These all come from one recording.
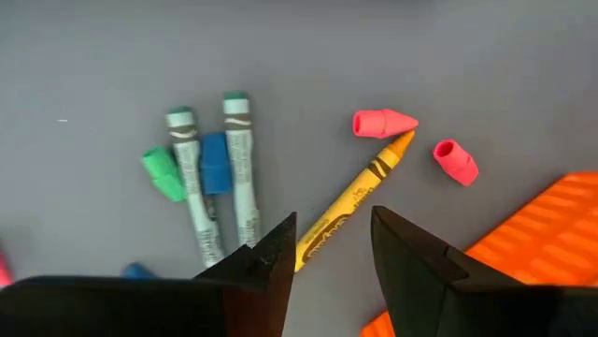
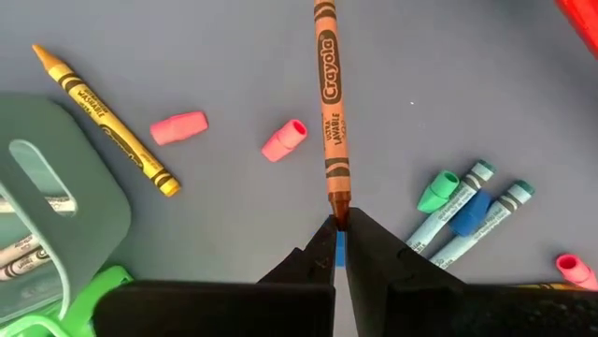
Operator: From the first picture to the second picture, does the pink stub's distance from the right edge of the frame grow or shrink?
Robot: grow
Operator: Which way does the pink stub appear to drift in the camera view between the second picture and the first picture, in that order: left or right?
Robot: right
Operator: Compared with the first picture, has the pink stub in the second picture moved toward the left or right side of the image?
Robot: left
